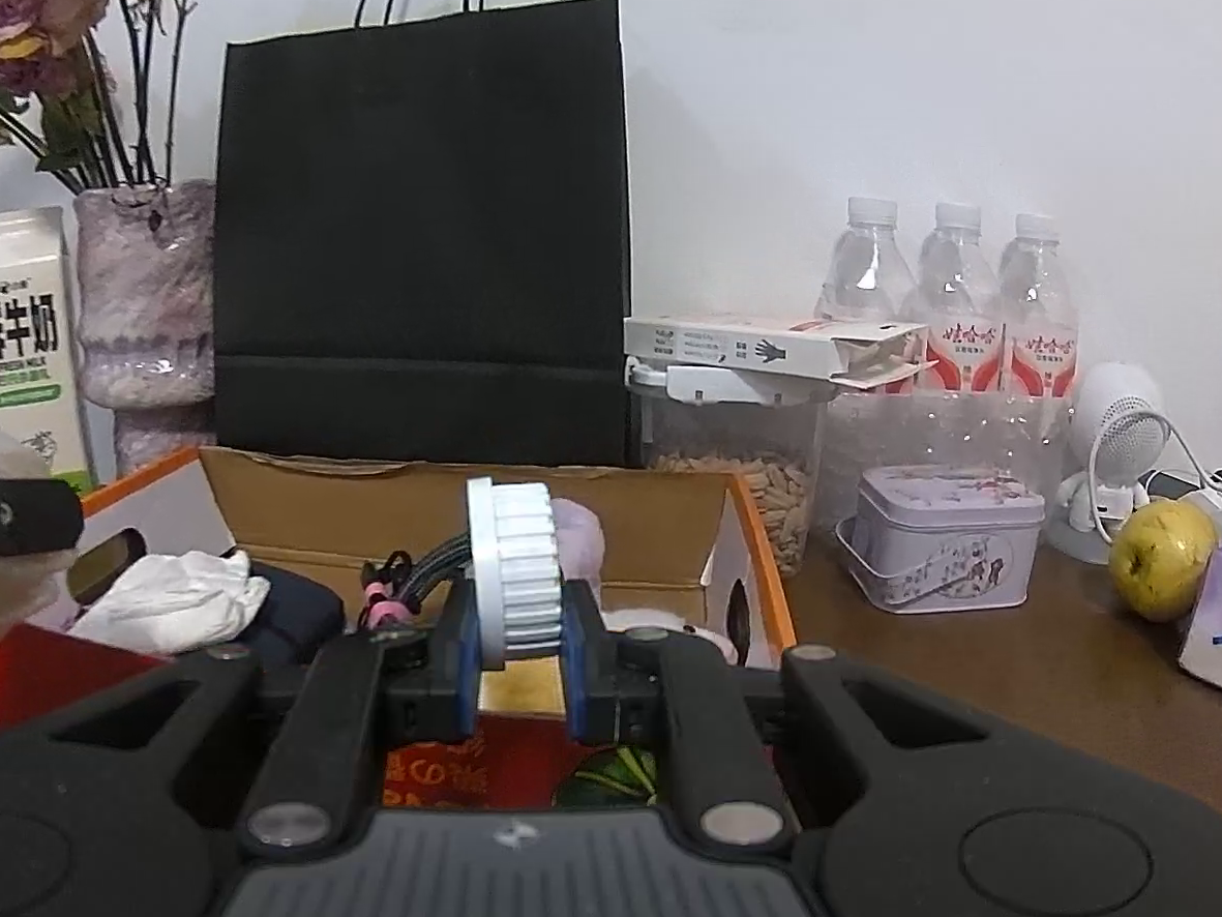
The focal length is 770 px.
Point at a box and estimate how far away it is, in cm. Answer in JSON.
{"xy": [933, 540], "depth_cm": 36.3}
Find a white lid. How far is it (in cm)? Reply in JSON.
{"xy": [911, 494], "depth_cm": 38.1}
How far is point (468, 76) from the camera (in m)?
0.390
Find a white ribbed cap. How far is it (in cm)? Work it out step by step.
Pixel: (514, 536)
Opposite edges: (474, 575), (558, 566)
Size in pixels = sqrt((558 - 474)^2 + (575 - 566)^2) = 84 px
Actual size: about 1.4 cm
Distance from the camera = focal length * actual size / size in pixels = 770 * 1.4 / 84 = 12.8 cm
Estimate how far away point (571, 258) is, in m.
0.394
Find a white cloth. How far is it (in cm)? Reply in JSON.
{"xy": [169, 607], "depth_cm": 27.0}
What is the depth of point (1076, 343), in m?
0.405
